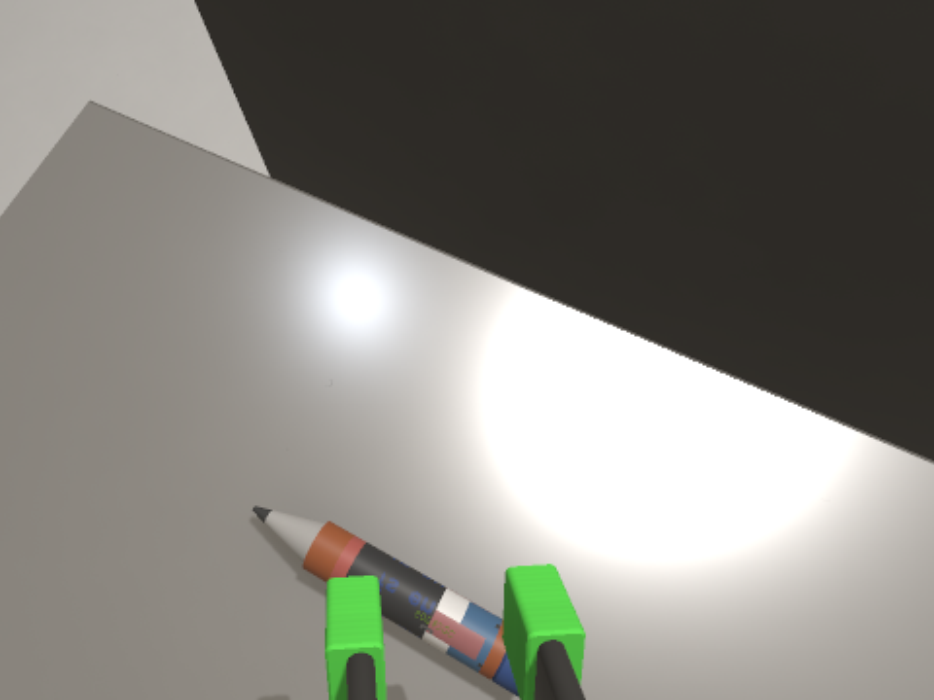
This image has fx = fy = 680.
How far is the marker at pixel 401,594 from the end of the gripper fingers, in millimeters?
82 millimeters
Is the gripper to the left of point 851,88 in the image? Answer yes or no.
Yes
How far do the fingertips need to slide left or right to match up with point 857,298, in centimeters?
Right by 21.7 centimeters
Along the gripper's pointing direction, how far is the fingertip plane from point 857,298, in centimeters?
18.3 centimeters
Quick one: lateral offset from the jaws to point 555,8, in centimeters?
Right by 6.3 centimeters
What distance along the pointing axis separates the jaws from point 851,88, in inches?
5.0 inches
